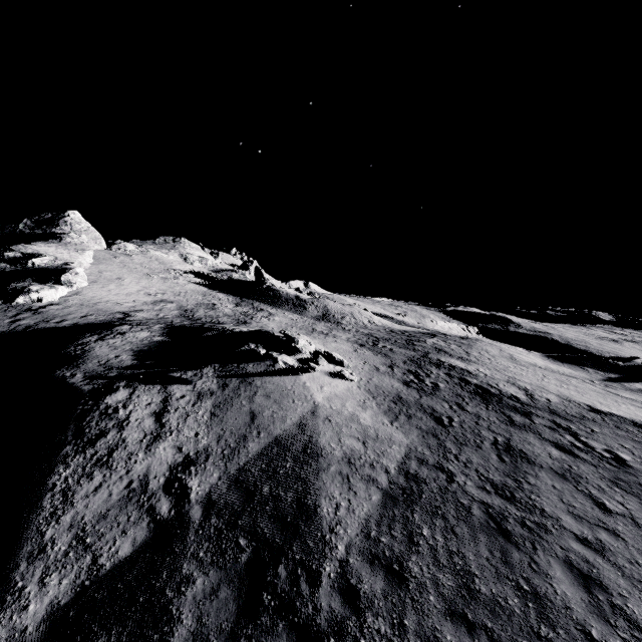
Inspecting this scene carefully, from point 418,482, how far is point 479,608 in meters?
3.57

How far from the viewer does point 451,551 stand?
23.8 ft

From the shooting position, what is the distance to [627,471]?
10.9 m

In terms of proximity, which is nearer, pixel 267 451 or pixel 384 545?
pixel 384 545

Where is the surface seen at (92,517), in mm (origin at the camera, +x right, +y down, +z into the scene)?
(-5332, 4582, 7500)

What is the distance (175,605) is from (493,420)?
42.6 ft

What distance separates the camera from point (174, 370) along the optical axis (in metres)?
13.9

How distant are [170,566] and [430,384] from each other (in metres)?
14.5

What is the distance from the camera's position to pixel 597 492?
31.7 ft

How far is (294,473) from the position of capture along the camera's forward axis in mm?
9438

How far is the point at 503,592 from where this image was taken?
6332 mm

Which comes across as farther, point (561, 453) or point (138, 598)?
point (561, 453)

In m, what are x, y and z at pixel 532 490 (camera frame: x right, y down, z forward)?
(6.25, 5.01, 9.51)

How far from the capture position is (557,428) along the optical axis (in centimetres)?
1380

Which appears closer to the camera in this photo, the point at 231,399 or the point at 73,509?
the point at 73,509

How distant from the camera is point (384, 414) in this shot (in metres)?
13.5

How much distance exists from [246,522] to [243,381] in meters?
7.01

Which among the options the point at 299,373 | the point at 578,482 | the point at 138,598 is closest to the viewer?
the point at 138,598

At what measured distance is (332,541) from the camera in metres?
7.41

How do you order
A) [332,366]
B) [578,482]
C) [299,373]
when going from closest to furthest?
[578,482]
[299,373]
[332,366]

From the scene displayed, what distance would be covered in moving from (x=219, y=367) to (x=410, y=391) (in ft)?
31.4

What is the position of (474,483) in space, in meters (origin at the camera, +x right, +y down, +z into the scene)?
(4.61, 4.85, 9.61)

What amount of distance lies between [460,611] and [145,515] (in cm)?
715
